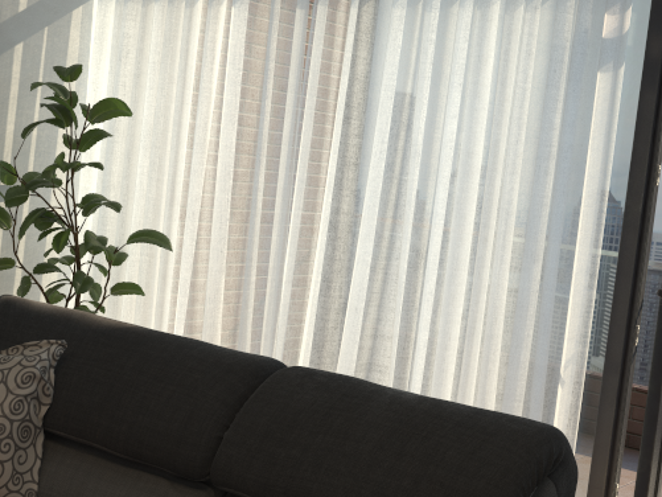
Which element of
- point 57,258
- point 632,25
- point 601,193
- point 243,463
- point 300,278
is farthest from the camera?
point 57,258

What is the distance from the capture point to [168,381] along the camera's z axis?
2522 millimetres

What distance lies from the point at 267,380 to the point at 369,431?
0.30m

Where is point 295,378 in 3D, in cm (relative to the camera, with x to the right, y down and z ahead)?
(-7, 27, 243)

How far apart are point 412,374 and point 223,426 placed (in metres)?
1.70

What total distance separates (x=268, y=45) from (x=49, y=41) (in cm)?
103

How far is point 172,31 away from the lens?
4637mm

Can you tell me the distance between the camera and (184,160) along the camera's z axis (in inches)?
184

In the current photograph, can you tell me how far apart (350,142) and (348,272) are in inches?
18.7

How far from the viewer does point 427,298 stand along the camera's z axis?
4.00 meters

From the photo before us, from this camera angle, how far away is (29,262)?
4.89 m

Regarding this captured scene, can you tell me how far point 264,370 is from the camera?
250 centimetres

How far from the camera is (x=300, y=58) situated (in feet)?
14.0

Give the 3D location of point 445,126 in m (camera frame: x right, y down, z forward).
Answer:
(0.39, -0.41, 3.96)

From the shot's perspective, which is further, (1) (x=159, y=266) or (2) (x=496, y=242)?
(1) (x=159, y=266)

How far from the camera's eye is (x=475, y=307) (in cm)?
386

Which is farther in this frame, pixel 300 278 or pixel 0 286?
pixel 0 286

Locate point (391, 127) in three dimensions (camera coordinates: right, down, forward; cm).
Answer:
(21, -42, 408)

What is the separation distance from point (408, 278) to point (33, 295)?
1.78 meters

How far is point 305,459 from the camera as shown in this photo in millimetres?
2245

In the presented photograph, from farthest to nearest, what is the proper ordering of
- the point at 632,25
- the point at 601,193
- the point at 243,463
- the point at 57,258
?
1. the point at 57,258
2. the point at 632,25
3. the point at 601,193
4. the point at 243,463

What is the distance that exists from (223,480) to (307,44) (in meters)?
2.67

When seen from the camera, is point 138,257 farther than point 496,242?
Yes
